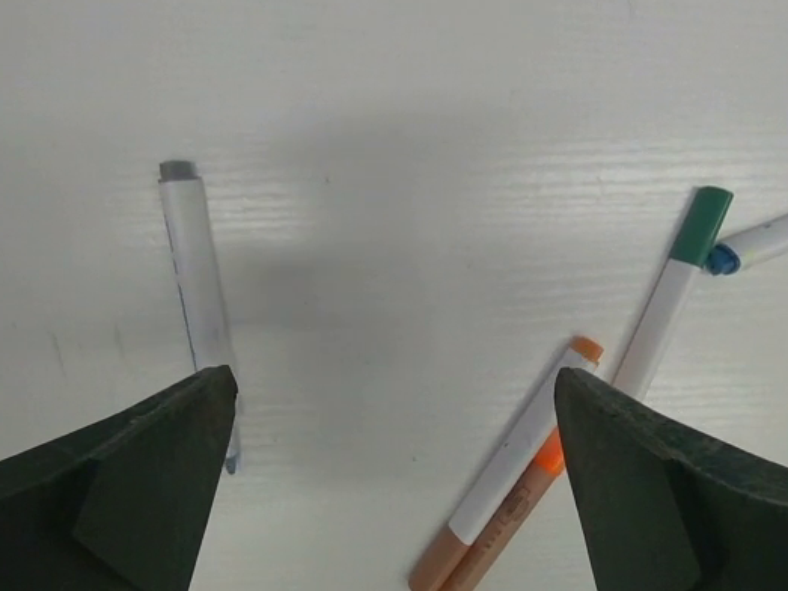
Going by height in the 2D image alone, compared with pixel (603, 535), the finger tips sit higher.
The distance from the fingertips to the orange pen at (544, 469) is 108 millimetres.
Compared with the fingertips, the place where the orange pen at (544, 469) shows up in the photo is lower.
